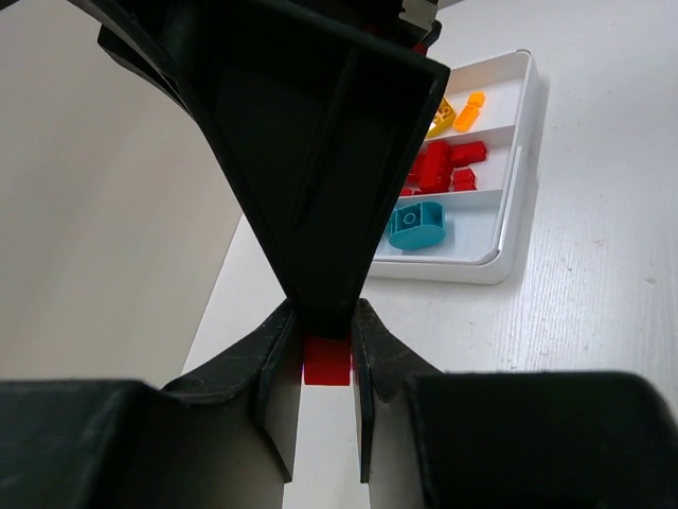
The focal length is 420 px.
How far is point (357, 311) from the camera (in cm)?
12.4
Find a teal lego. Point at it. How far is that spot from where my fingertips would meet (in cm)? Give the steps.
Where the fingertips would meet: pixel (325, 305), depth ≈ 14.9 cm
Teal lego: pixel (416, 226), depth ≈ 44.2 cm
Forward = object depth - fingertip depth = 44.2 - 14.9 = 29.3 cm
Right of the fingertips ≈ 8.5 cm
Down from the fingertips ≈ -5.2 cm
Straight-line distance = sqrt(forward^2 + right^2 + down^2) = sqrt(29.3^2 + 8.5^2 + (-5.2)^2) = 30.9 cm
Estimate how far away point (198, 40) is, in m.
0.097
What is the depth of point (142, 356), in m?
0.579
